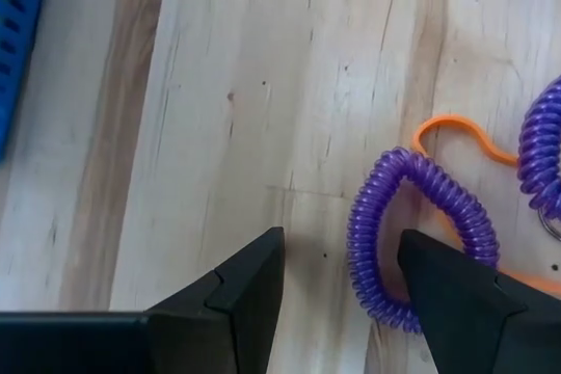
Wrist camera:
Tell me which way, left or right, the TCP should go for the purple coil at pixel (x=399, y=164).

right

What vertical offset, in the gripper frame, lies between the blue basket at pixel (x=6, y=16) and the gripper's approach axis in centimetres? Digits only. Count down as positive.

-7.2

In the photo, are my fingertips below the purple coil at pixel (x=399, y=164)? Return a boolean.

true

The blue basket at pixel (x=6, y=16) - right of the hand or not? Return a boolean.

false

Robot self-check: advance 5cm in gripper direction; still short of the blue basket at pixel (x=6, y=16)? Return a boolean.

false

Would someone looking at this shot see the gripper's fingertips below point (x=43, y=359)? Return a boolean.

false

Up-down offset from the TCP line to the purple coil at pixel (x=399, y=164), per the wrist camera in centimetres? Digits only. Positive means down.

-2.9

